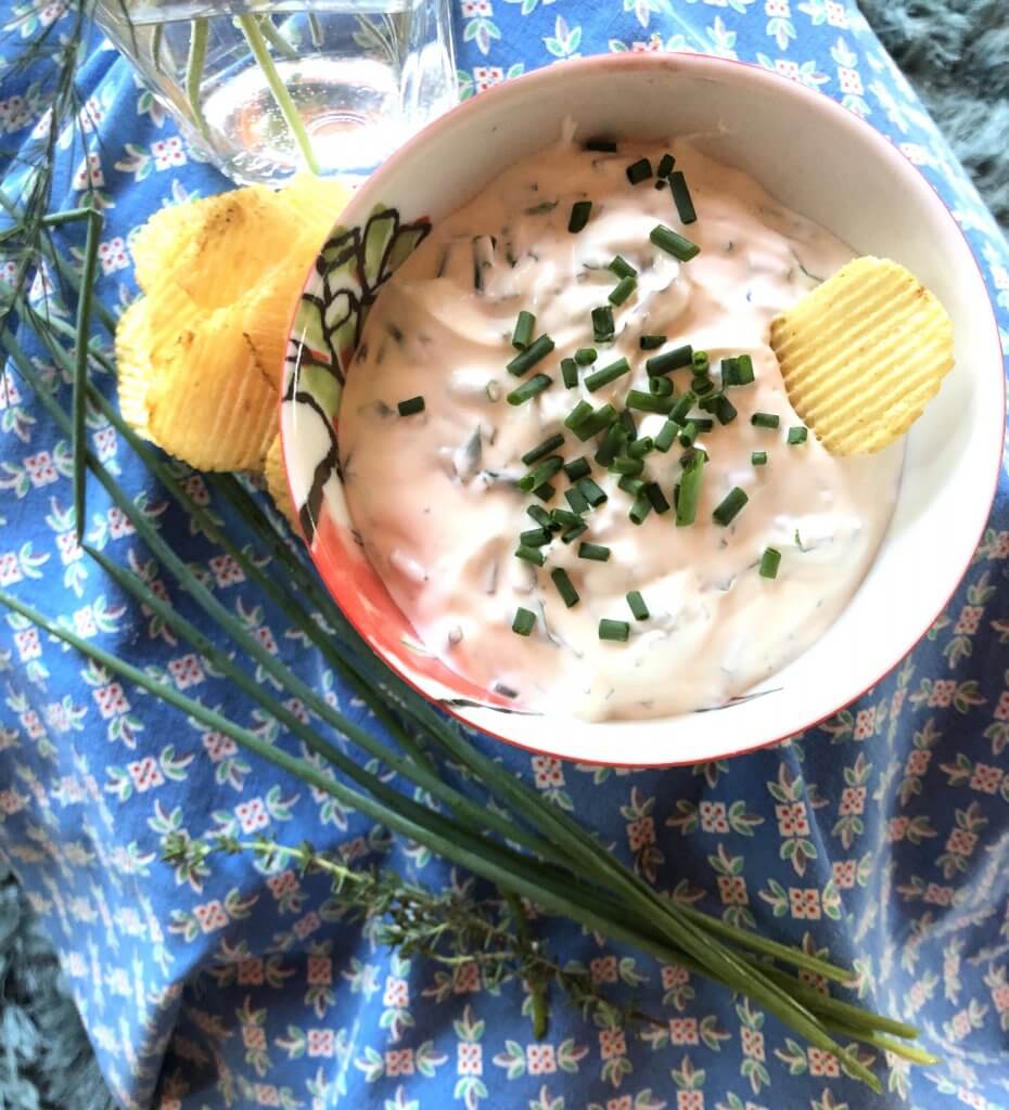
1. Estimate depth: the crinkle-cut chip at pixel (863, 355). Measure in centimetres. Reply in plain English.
From the viewpoint of this photo, the crinkle-cut chip at pixel (863, 355) is 32.4 cm away.
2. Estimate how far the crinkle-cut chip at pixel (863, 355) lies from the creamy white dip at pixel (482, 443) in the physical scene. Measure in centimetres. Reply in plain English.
The creamy white dip at pixel (482, 443) and the crinkle-cut chip at pixel (863, 355) sit about 7.5 cm from each other.
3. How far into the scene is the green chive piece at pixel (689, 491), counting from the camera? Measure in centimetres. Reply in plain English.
The green chive piece at pixel (689, 491) lies at roughly 32.5 cm from the camera.
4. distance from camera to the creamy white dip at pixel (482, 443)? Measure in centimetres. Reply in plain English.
Along the camera's viewing axis, the creamy white dip at pixel (482, 443) is 33.3 cm out.
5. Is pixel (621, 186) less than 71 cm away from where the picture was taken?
Yes
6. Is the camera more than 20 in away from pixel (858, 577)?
No
